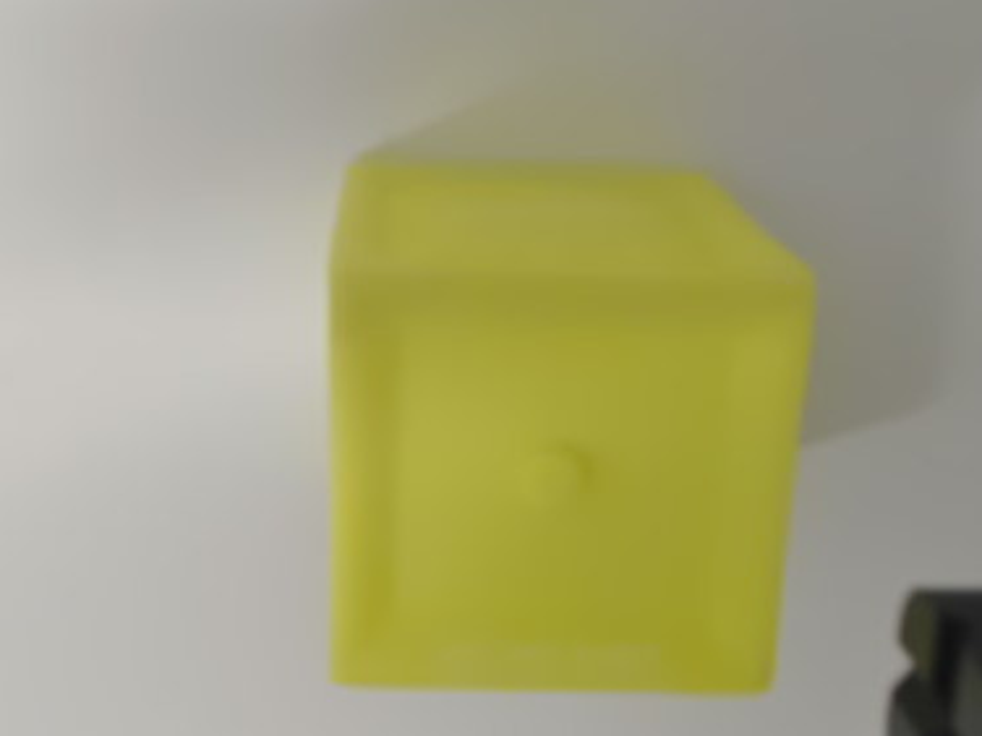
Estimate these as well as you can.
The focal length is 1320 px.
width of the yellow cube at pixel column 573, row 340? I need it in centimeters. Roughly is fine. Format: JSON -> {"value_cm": 5}
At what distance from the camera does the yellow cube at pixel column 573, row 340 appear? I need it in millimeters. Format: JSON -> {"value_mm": 142}
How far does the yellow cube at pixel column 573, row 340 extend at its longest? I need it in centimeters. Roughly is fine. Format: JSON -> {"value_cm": 7}
